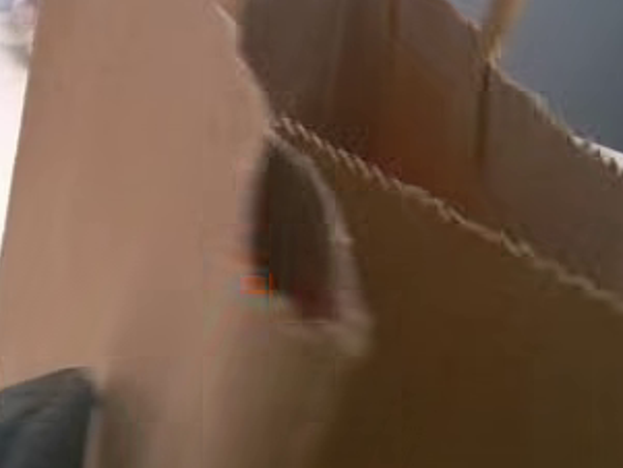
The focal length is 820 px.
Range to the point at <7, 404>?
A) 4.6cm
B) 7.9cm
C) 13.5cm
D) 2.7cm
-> B)
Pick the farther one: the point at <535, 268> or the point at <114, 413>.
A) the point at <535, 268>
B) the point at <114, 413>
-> B)
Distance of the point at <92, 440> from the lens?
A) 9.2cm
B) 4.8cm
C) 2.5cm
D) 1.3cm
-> A)
